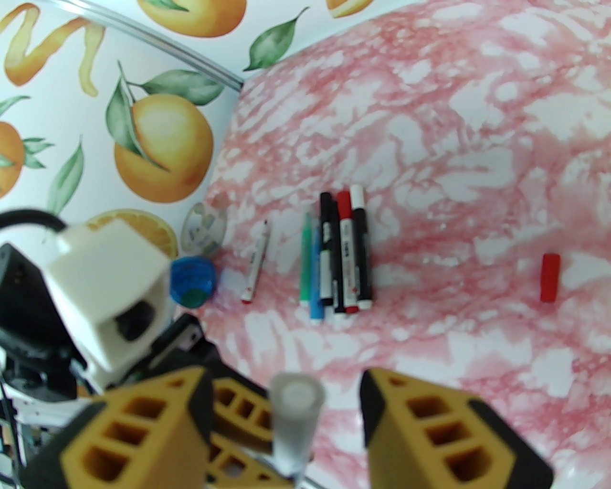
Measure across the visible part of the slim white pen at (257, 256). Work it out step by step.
True span ~ 13.3 cm
Edge pixels: (244, 303), (267, 220)
Span in the image = sqrt((267 - 244)**2 + (303 - 220)**2) = 86 px
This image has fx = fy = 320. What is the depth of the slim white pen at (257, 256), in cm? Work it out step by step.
Distance from the camera = focal length * true span / span in the image = 320 * 13.3 / 86 = 49.5 cm
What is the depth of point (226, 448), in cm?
11.6
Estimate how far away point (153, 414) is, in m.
0.072
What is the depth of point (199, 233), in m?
0.591
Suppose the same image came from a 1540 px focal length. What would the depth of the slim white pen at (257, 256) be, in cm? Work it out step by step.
Distance from the camera = focal length * true span / span in the image = 1540 * 13.3 / 86 = 238.2 cm
